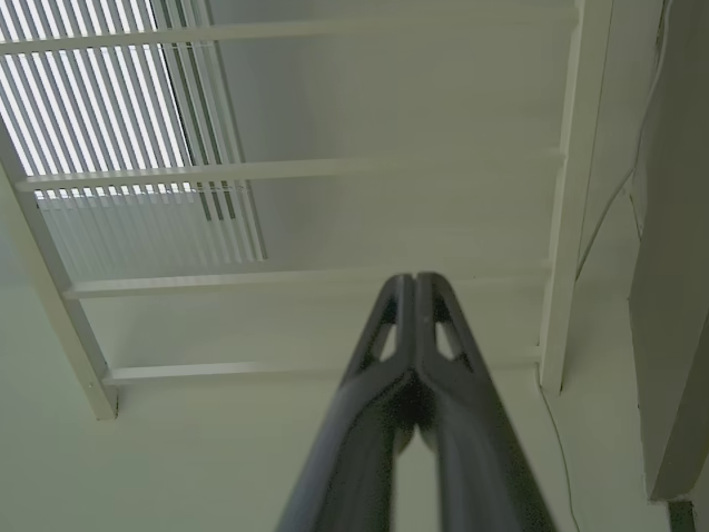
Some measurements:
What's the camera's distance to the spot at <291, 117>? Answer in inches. Maybe 37.8 in.
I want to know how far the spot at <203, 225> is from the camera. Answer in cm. Maybe 108.6 cm.
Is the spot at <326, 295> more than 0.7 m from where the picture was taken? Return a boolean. true
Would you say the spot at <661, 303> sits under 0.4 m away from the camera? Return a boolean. false
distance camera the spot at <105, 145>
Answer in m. Maybe 0.916 m.
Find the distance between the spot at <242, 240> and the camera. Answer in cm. Depth: 110.0 cm.
